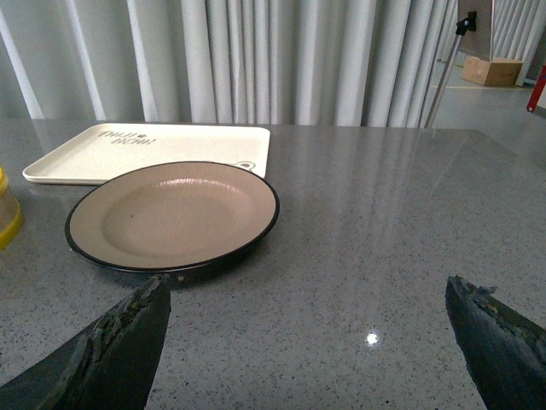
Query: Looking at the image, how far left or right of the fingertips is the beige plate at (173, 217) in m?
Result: Left: 0.131m.
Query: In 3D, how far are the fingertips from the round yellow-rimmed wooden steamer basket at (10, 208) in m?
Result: ~0.439m.
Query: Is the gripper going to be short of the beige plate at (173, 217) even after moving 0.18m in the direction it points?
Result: Yes.
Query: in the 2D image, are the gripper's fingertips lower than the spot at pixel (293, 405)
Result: No.
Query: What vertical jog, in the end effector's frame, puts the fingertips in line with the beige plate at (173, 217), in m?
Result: Down: 0.147m.
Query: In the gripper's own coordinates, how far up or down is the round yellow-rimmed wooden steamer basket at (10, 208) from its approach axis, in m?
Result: Down: 0.130m.
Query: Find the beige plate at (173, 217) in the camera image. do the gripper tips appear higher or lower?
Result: Lower.
